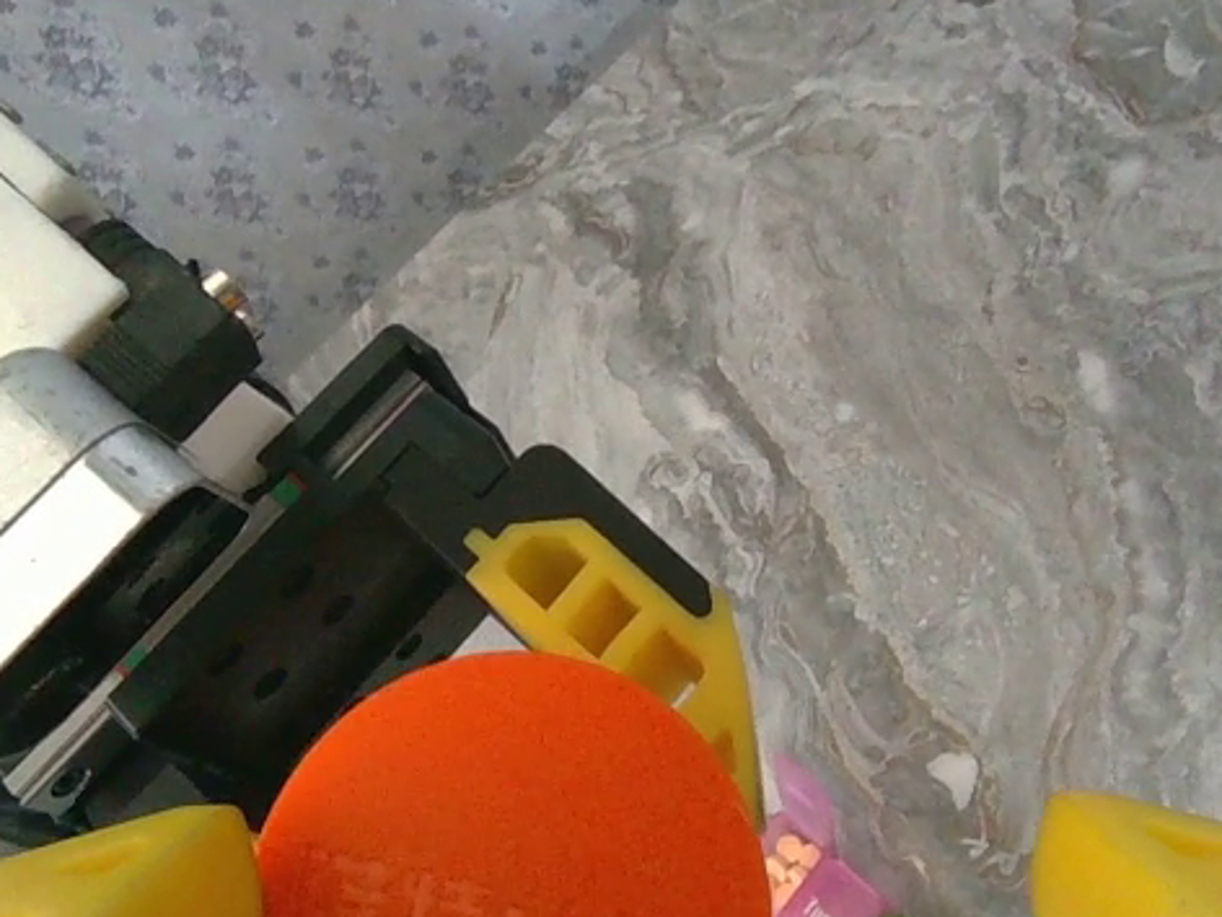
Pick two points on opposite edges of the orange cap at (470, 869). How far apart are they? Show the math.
True size ≈ 4.6 cm
Edges: (262, 869), (759, 869)
Apparent size = 759 - 262 = 497 px
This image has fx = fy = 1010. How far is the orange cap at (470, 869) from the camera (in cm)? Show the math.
Depth = focal length × true size / apparent size = 1010 × 4.6 / 497 = 9.3 cm
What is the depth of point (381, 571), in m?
0.181
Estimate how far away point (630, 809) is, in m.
0.095
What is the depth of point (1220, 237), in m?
0.438
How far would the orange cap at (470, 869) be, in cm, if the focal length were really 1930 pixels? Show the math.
Depth = focal length × true size / apparent size = 1930 × 4.6 / 497 = 17.9 cm
